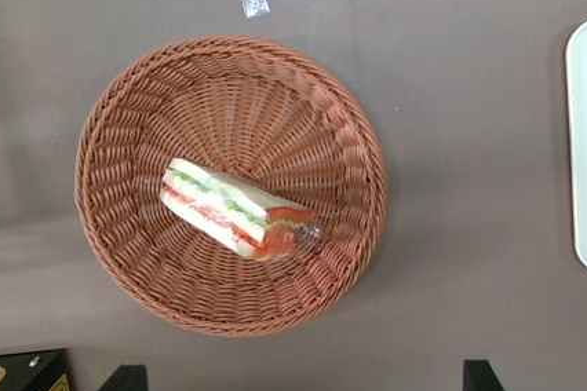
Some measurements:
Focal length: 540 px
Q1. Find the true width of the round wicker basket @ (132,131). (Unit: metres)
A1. 0.297 m

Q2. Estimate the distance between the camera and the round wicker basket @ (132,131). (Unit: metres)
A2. That's 0.529 m.

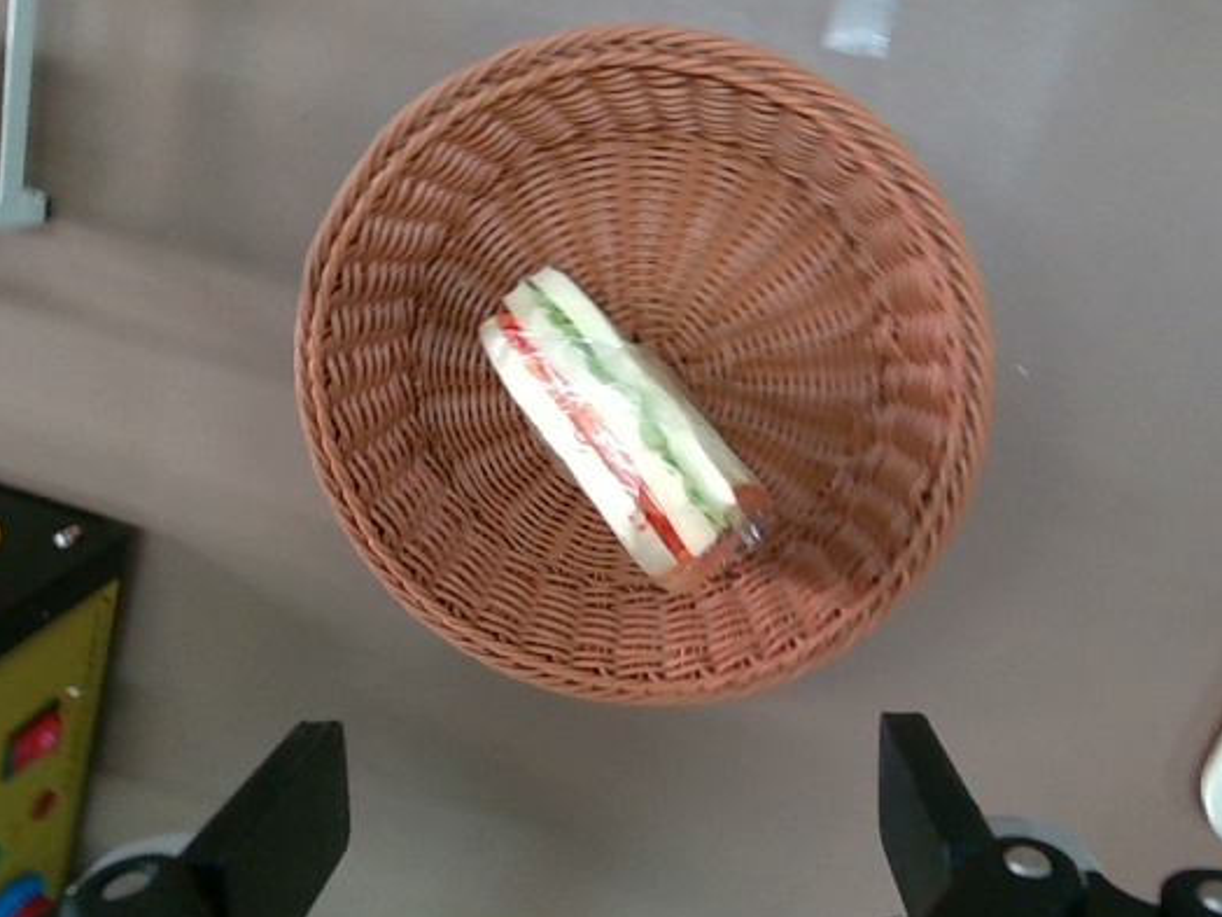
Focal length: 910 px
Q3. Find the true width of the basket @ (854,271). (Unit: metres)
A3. 0.292 m

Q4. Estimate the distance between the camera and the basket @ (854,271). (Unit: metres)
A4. That's 0.409 m.

